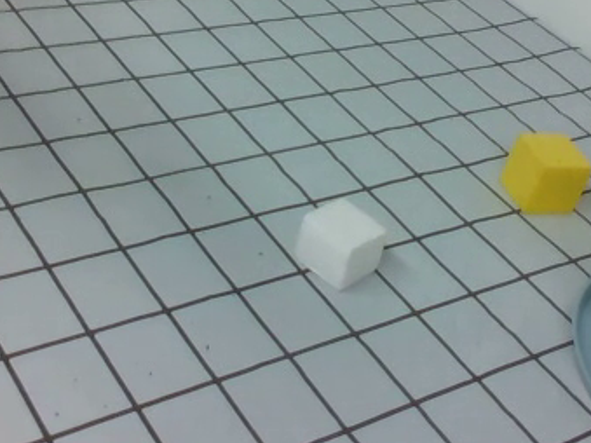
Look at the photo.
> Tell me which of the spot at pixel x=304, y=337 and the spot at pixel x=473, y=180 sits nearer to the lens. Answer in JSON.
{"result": "spot at pixel x=304, y=337"}
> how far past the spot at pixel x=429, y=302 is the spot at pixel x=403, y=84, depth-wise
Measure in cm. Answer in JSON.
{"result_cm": 17.3}
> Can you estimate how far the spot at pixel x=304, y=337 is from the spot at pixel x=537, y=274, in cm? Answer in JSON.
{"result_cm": 15.6}
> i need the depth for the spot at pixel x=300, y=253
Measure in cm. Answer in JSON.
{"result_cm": 55.7}
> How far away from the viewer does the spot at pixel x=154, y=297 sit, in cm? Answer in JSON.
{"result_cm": 51.0}
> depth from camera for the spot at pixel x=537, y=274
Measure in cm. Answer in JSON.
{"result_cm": 59.2}
